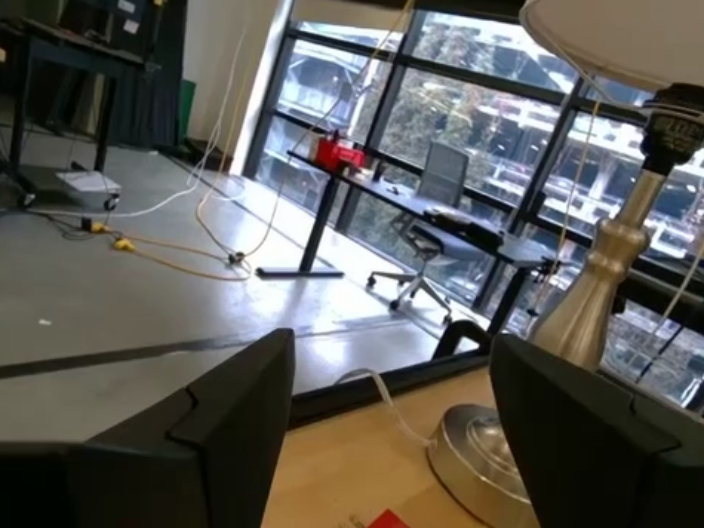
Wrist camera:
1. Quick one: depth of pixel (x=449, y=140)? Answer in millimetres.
~3875 millimetres.
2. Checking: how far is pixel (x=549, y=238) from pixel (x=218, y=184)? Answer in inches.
~118.8 inches.
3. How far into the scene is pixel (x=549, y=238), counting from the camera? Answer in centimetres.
~339.3 centimetres.
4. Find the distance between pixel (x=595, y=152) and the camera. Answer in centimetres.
~324.3 centimetres.
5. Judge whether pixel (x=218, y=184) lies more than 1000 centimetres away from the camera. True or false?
False.
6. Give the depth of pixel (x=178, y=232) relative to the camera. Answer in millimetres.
~3145 millimetres.
